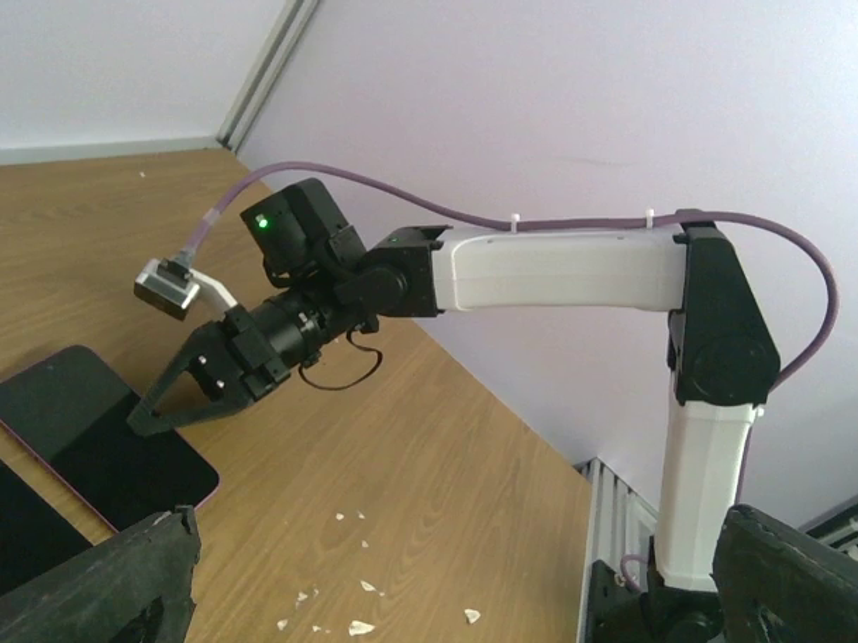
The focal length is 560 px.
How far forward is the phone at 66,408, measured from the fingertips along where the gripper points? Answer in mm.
~246 mm
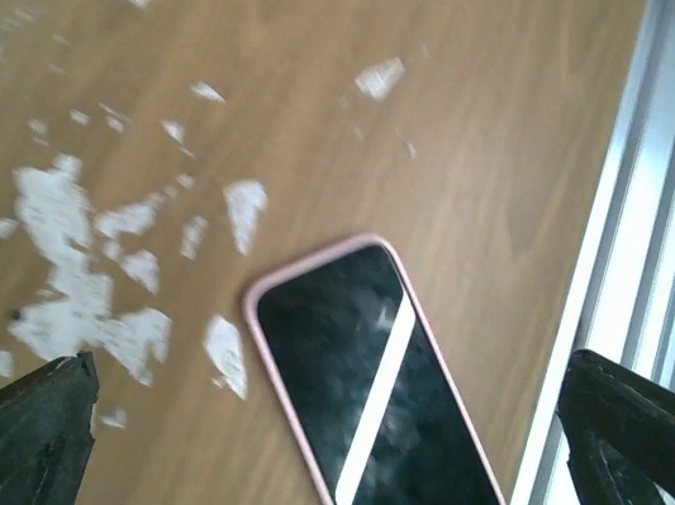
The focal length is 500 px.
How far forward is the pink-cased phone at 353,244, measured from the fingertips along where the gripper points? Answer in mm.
~131 mm
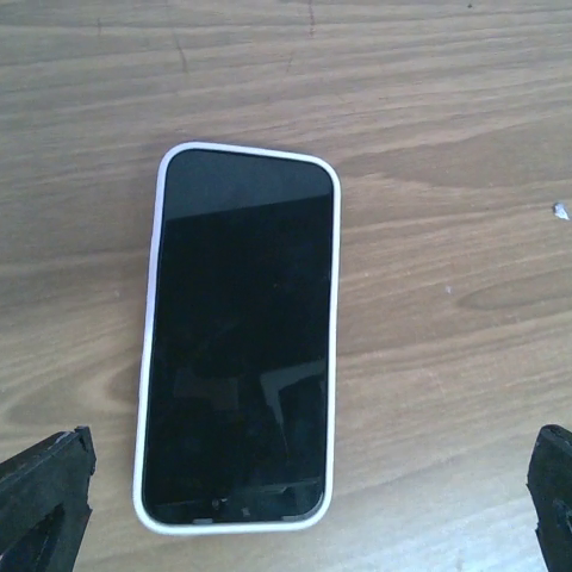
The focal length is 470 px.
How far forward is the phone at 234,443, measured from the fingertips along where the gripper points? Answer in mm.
~65 mm
